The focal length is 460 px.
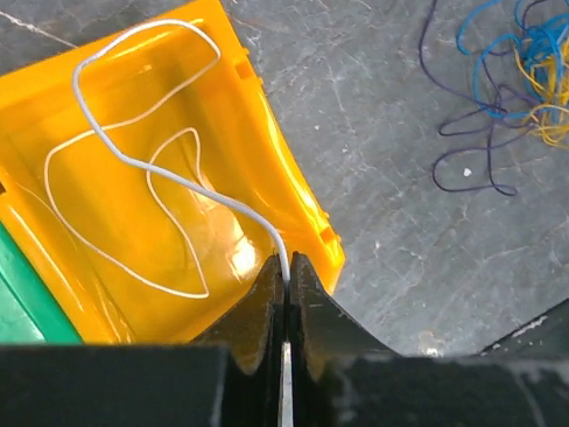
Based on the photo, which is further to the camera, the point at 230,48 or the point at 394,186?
the point at 394,186

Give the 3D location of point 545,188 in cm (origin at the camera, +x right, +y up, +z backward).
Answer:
(22.9, 2.2, -39.4)

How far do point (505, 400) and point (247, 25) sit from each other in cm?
28.4

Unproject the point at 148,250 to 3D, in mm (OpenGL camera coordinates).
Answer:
(-79, -21, -267)

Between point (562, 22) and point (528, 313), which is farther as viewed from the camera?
point (528, 313)

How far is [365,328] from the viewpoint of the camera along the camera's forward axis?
33.5 centimetres

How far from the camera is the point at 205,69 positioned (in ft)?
0.69

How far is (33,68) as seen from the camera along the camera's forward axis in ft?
0.56

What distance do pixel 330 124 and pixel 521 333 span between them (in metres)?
0.26

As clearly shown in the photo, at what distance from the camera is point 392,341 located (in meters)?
0.34

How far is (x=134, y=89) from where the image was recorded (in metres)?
0.26

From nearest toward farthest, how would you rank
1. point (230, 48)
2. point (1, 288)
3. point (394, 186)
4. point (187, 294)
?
point (230, 48)
point (1, 288)
point (187, 294)
point (394, 186)

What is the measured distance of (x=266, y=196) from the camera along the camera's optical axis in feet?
0.82

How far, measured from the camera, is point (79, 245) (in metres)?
0.25

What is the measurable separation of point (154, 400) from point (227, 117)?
0.21m

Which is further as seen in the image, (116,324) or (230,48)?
(116,324)

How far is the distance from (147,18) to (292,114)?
0.338 ft

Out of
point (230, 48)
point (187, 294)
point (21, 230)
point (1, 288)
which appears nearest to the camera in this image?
point (21, 230)

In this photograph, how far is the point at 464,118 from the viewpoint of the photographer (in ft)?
1.16

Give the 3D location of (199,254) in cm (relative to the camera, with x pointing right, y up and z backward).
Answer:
(-5.1, -2.5, -27.9)

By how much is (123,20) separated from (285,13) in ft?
0.33

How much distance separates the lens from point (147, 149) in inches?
10.32
